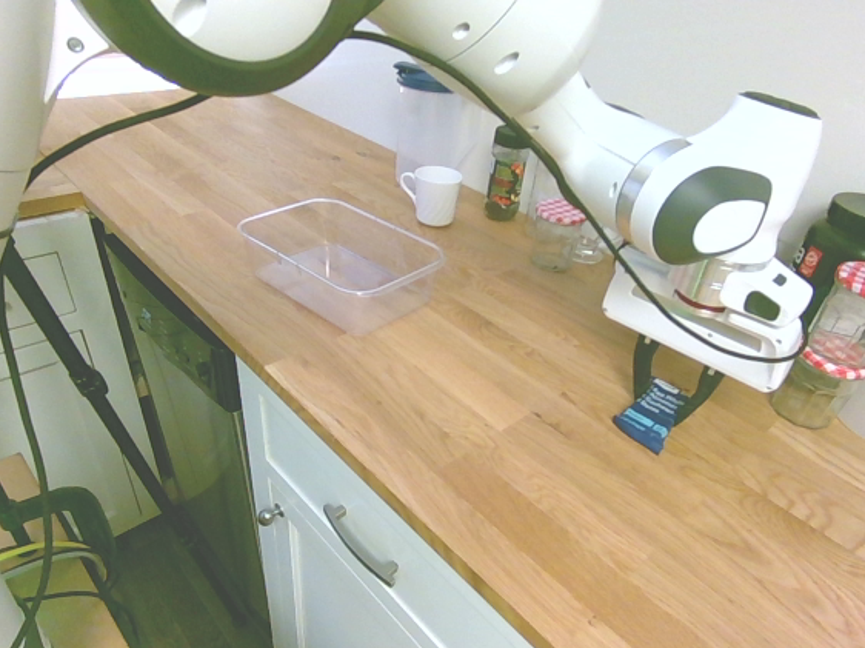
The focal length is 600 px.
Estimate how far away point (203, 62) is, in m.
0.209
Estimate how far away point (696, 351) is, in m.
0.617
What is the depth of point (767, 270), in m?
0.545
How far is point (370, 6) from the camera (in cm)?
24.8
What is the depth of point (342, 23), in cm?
22.4
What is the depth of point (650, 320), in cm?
64.0
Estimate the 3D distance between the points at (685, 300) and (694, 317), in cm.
2.8
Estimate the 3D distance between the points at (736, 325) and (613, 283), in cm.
13.3
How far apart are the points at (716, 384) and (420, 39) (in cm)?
47.1
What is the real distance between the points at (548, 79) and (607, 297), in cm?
36.9
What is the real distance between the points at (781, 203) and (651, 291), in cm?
15.4
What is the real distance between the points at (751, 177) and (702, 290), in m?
0.125
